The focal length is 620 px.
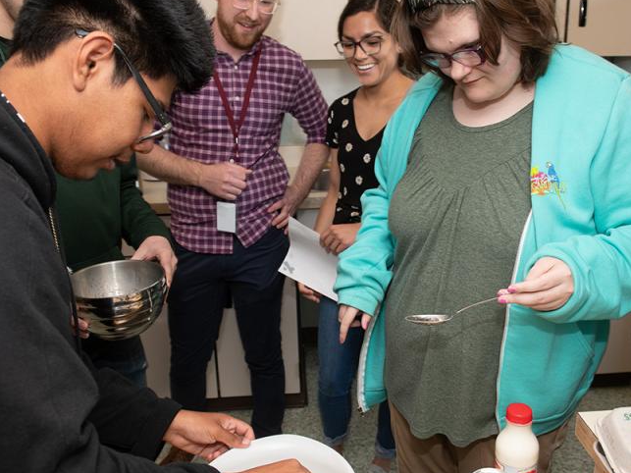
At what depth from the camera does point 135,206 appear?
1.73 metres

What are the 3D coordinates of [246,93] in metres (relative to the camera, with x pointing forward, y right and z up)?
(2.08, -0.23, 0.47)

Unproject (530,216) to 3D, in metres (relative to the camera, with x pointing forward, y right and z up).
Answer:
(1.08, 0.38, 0.04)

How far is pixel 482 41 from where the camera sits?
1.10 meters

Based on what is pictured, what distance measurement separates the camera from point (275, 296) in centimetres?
229

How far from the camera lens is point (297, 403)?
2.70 m

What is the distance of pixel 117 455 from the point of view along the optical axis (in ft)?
2.23

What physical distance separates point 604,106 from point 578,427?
0.54m

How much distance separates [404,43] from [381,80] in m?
0.73

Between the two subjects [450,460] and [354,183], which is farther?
[354,183]

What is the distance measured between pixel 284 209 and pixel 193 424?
1.27 metres

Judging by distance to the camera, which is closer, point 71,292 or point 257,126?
point 71,292

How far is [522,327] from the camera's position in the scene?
110 centimetres

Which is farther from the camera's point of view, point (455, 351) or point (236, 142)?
point (236, 142)

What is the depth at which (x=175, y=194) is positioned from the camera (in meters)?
2.16

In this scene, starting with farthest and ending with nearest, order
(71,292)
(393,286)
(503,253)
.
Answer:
(393,286) → (503,253) → (71,292)

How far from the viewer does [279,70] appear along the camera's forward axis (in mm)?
2128

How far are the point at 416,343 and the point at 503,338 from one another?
0.19 metres

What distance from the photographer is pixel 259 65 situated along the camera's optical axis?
2.10m

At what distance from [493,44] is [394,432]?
85 cm

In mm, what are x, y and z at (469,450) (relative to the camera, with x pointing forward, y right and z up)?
(1263, 318, -442)

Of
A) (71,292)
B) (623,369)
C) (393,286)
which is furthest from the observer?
(623,369)

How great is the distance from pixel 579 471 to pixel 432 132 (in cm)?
157
